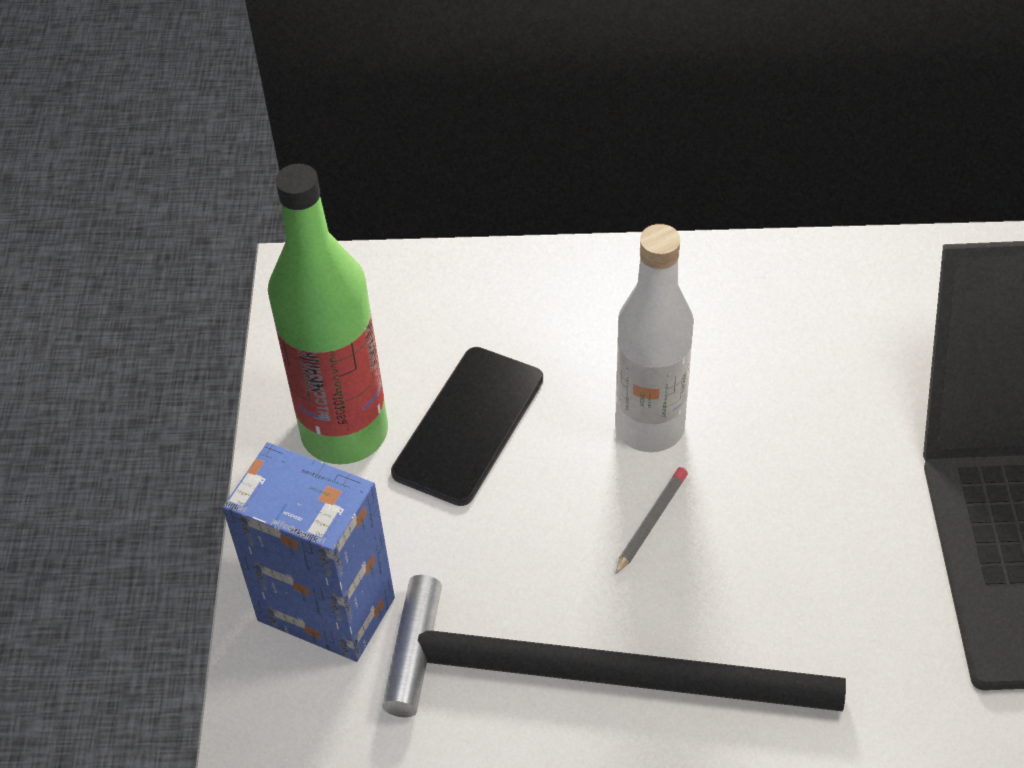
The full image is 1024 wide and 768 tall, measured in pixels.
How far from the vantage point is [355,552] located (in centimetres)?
119.1

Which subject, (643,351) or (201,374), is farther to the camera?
(201,374)

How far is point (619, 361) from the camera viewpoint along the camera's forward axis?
1.323 metres

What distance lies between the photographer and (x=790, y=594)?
1.299 m

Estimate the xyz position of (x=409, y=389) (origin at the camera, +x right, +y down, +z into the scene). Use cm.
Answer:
(-9.0, 0.5, 143.8)

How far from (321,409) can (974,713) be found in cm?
55.8

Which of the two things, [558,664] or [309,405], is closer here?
[558,664]

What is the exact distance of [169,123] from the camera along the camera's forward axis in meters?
2.780

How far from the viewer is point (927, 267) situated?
1505mm

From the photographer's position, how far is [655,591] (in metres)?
1.305

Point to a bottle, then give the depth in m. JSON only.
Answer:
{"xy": [654, 348], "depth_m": 1.279}

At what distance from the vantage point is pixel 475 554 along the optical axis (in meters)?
1.332

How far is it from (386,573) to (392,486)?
122 millimetres

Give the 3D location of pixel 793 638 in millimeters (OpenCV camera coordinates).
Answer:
(218, 197, 1275)

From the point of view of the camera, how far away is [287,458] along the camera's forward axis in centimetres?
119.6

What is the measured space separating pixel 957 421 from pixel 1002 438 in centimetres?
4.3

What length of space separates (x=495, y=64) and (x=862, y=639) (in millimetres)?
700

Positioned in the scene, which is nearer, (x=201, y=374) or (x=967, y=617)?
(x=967, y=617)
